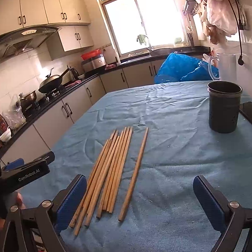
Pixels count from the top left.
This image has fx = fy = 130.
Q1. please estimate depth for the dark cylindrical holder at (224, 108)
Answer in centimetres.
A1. 21.3 centimetres

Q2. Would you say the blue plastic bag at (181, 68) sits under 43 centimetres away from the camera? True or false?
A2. false

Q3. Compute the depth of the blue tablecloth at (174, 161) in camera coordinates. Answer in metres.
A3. 0.230 metres

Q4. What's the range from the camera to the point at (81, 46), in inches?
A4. 68.1 inches

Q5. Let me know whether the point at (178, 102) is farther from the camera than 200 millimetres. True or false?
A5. true

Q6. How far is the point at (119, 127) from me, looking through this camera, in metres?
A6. 0.396 metres

